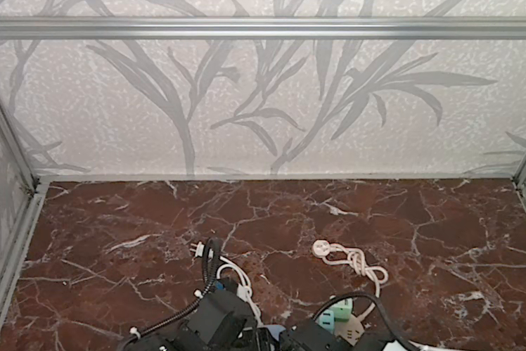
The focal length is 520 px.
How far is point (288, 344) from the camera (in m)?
0.714
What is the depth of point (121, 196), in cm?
121.1
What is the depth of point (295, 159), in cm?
125.0
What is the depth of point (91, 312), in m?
1.016
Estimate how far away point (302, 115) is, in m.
1.154
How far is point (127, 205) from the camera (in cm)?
119.9
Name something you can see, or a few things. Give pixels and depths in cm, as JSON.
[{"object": "pink power strip cable", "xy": [333, 254], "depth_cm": 109.4}]
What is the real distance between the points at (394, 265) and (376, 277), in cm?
6.8
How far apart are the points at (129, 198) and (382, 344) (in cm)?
76.0
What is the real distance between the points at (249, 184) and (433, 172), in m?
0.462
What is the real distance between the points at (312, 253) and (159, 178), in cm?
43.1
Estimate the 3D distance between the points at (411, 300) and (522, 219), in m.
0.359
